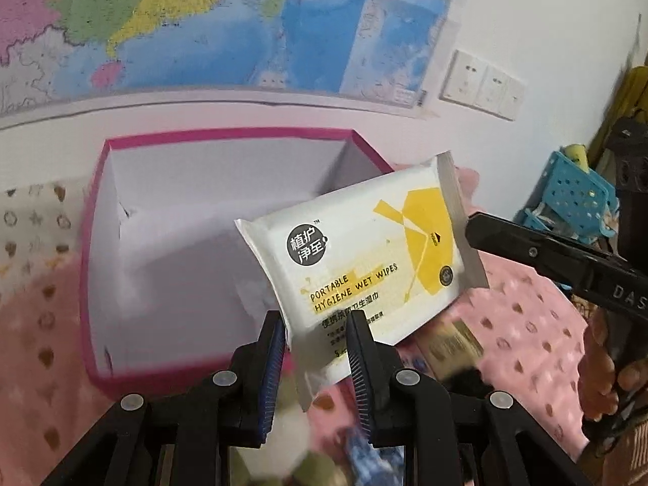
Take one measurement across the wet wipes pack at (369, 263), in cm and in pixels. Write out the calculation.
Physical size ≈ 7.5 cm
Opposite edges: (342, 188), (398, 342)
Size in pixels = √((398 - 342)² + (342 - 188)²) = 164 px
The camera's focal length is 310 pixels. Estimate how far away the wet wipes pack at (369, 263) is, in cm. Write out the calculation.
Distance from the camera = focal length · physical size / size in pixels = 310 · 7.5 / 164 = 14.2 cm
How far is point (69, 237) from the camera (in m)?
0.289
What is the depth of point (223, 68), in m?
0.286
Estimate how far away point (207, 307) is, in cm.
27.6
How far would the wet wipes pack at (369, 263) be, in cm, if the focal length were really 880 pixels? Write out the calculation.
Distance from the camera = focal length · physical size / size in pixels = 880 · 7.5 / 164 = 40.2 cm
